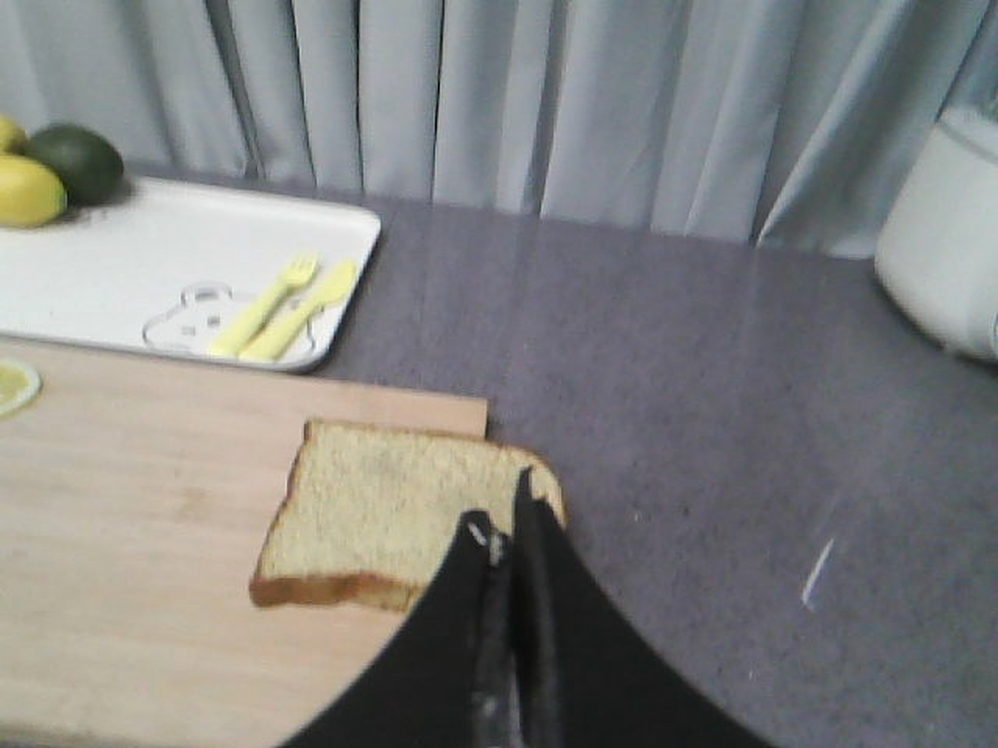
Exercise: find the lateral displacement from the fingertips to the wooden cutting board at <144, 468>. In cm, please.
18.9cm left
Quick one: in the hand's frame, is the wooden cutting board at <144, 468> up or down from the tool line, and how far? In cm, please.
12.7cm down
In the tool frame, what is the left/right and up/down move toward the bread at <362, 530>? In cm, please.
6.7cm left / 13.6cm down
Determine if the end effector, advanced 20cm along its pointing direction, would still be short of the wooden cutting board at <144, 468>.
yes
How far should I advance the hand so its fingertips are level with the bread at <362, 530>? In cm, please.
21.6cm
